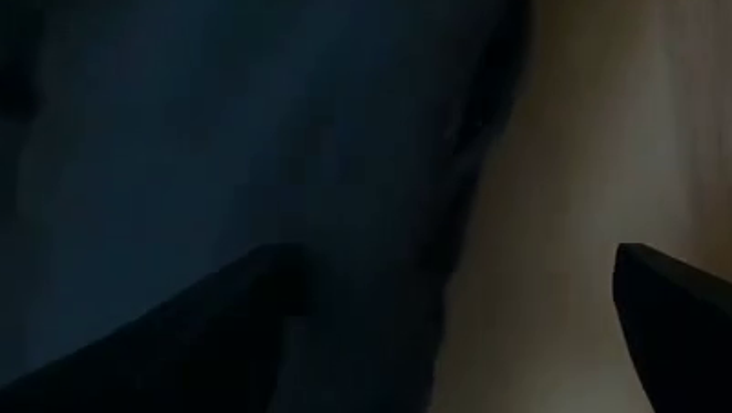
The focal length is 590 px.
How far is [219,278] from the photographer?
91 millimetres

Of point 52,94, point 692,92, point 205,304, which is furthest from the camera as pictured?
point 52,94

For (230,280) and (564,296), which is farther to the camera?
(564,296)

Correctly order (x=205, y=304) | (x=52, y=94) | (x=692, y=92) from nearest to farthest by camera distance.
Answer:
(x=205, y=304) → (x=692, y=92) → (x=52, y=94)

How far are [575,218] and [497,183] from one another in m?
0.023

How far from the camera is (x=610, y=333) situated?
149 millimetres

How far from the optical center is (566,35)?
0.157 meters

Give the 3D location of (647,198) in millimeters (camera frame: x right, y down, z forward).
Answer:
(71, -2, 146)

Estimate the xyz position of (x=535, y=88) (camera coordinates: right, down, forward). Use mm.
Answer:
(47, -33, 161)

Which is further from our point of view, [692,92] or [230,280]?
[692,92]

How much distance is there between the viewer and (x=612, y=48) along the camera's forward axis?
15.1 centimetres

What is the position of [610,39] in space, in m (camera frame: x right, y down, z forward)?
(0.065, -0.044, 0.151)

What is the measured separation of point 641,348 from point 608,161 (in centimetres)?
6.8

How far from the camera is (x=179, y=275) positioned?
0.159 metres

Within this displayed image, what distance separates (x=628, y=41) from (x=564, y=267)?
6.2cm

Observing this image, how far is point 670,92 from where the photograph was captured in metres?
0.143

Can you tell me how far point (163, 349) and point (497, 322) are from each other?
113 millimetres

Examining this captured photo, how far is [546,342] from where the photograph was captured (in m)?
0.157

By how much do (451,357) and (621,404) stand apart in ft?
0.151

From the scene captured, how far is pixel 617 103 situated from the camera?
150mm

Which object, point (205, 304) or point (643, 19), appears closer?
point (205, 304)

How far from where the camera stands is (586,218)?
153 millimetres

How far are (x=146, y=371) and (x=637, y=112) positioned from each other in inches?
5.17
